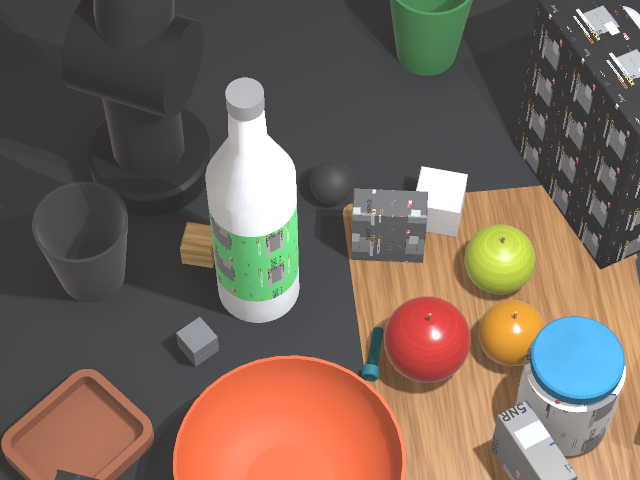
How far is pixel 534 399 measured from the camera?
1.353 metres

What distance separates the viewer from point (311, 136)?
1.598 meters

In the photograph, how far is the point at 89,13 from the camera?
1.396 meters

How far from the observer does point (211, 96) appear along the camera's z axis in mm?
1625

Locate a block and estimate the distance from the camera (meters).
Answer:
(197, 245), 1.496 meters

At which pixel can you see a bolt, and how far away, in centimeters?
(373, 356), 145.3 centimeters

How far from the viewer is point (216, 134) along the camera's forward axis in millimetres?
1600

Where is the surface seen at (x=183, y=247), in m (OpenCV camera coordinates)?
(-0.127, 0.007, 1.496)

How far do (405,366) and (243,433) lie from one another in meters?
0.154

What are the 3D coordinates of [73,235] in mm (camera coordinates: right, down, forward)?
(-230, -4, 1503)

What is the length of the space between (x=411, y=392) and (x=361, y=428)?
68 millimetres

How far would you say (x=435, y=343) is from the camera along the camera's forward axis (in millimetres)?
1398

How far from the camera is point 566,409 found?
133.3cm

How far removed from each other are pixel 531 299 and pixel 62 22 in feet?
1.878

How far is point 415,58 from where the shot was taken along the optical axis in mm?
1612

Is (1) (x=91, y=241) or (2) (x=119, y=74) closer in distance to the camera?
(2) (x=119, y=74)

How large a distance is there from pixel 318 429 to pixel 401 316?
0.407ft
